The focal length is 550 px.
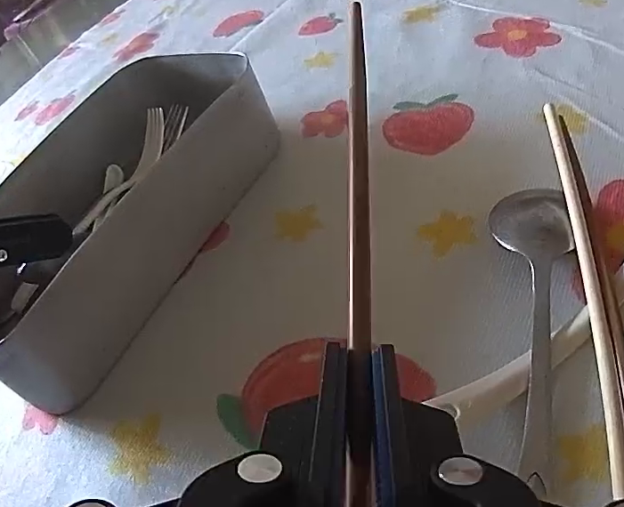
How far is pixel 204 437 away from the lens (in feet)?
0.662

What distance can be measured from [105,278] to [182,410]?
65mm

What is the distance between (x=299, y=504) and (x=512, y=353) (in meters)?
0.128

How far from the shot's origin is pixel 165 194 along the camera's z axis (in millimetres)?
245

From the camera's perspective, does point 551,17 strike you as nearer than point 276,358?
No

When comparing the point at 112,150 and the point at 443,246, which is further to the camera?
the point at 112,150

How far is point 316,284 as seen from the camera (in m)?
0.235

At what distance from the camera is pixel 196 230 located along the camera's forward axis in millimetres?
268

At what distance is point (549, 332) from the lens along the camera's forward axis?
0.590 ft

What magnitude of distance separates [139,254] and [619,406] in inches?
7.96

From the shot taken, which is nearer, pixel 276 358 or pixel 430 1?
pixel 276 358

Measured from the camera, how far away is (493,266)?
21.2 cm

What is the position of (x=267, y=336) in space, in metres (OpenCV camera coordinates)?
(-0.019, 0.034, 0.225)

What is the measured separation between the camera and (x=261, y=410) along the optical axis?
7.96 inches

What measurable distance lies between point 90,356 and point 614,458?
208mm

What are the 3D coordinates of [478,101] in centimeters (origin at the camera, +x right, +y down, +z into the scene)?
(9.1, -8.3, 28.4)

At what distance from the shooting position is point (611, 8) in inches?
12.32
